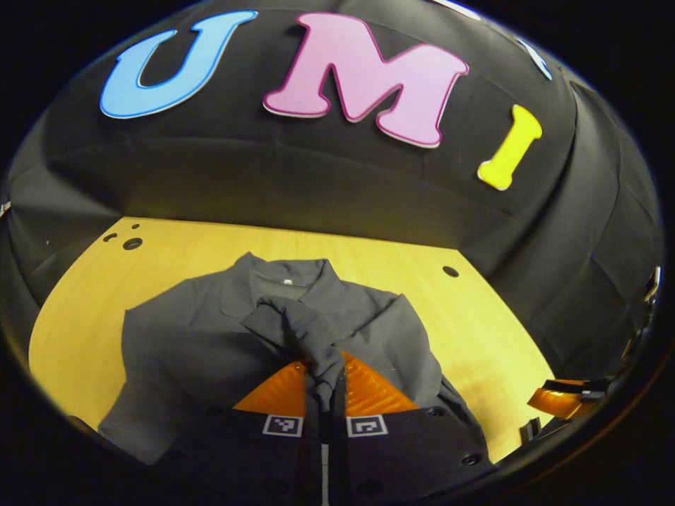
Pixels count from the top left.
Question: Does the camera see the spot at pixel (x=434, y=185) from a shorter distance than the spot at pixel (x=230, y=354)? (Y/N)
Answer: N

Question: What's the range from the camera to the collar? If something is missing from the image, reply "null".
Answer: 43.2cm

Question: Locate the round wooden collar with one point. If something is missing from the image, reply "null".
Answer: null

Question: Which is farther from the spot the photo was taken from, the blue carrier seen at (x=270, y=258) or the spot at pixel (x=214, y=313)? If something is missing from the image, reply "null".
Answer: null

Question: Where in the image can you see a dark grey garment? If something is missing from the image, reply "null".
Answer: (x=187, y=351)

